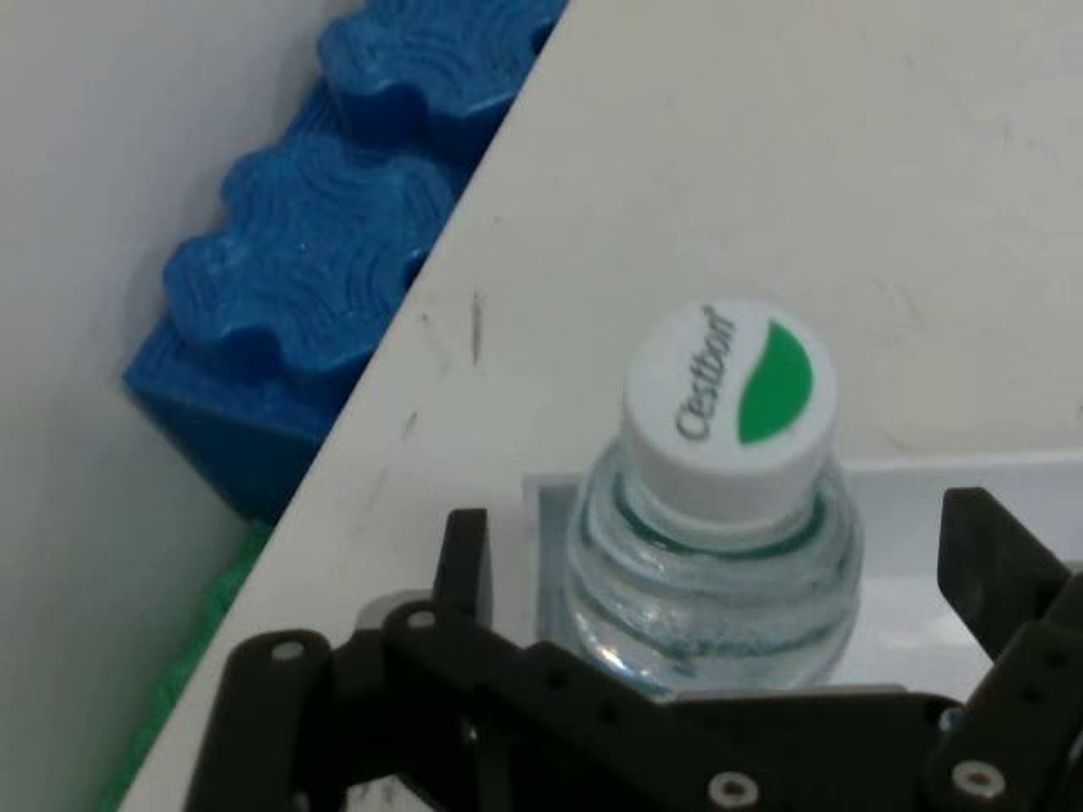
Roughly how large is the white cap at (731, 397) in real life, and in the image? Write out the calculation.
Actual span ≈ 3.4 cm
Edge pixels: (717, 522), (742, 302)
Span in pixels = √((742 - 717)² + (522 - 302)²) = 221 px
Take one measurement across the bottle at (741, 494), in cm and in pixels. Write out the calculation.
Actual span ≈ 4.6 cm
Edge pixels: (577, 504), (844, 489)
Span in pixels = √((844 - 577)² + (504 - 489)²) = 267 px
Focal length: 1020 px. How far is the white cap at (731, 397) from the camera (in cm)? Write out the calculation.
Distance from the camera = focal length × actual span / span in pixels = 1020 × 3.4 / 221 = 15.7 cm
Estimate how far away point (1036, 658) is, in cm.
11.3
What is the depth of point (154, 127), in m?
0.460
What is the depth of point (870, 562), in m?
0.309
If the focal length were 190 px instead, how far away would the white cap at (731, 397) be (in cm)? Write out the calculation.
Distance from the camera = focal length × actual span / span in pixels = 190 × 3.4 / 221 = 2.9 cm
